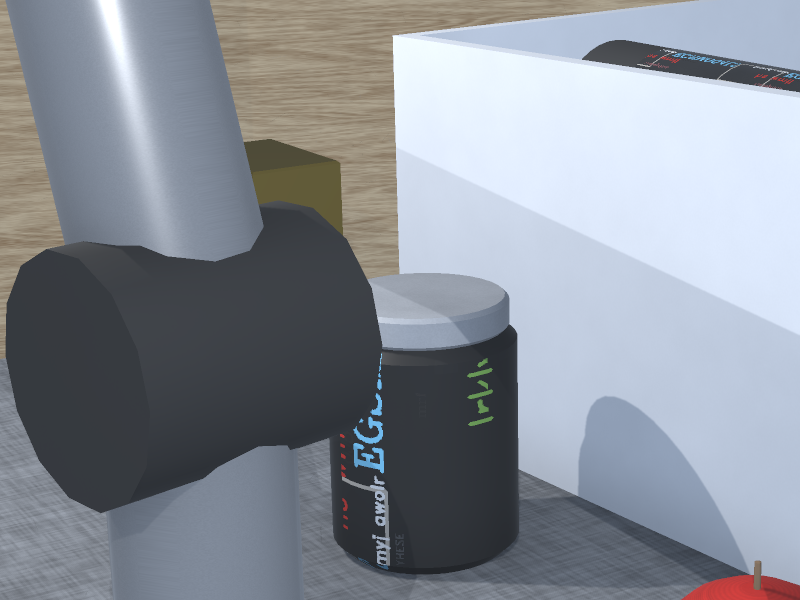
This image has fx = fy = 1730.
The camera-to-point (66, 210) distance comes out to 506 millimeters.
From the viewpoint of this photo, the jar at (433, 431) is 768 millimeters away.
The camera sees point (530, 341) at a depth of 888 millimeters.
